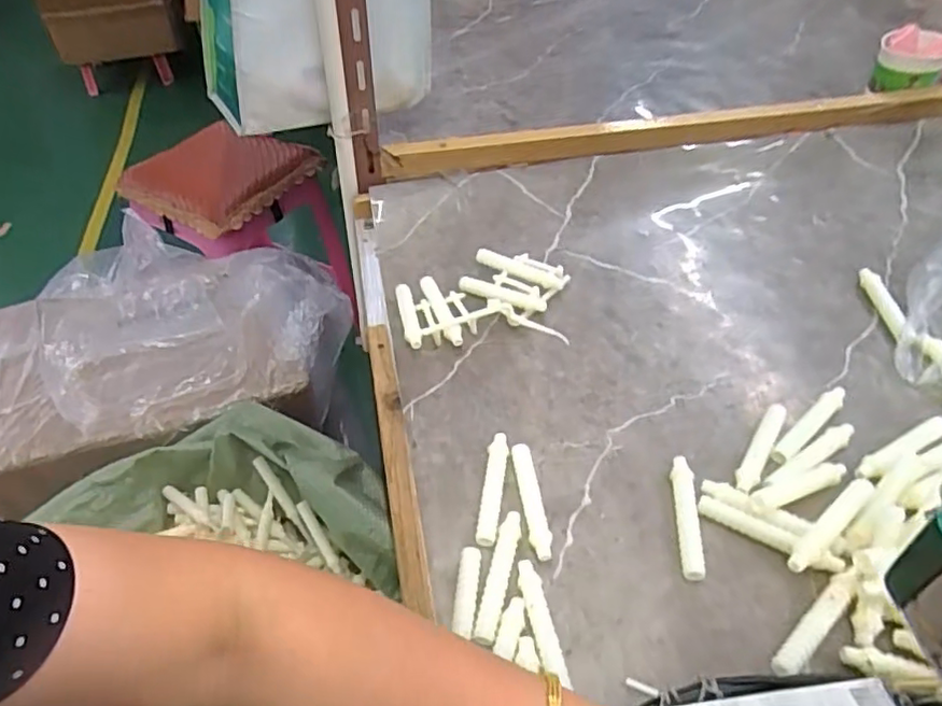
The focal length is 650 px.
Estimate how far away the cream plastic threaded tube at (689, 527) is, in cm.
46.4
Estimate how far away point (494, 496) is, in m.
0.483
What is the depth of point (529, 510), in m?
0.473
